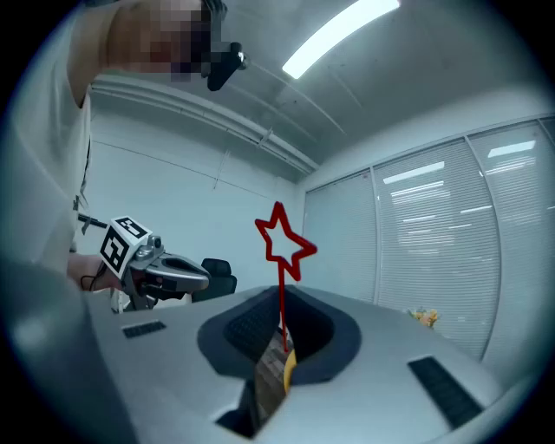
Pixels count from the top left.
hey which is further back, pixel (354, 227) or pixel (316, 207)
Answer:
Pixel (316, 207)
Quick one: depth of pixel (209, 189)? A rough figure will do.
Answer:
1.5 m
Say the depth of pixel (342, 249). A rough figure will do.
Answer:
1.4 m
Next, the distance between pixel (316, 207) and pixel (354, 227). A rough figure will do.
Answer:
0.6 m
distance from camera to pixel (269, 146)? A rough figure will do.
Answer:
1.6 m
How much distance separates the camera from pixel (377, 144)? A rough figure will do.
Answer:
1.2 m
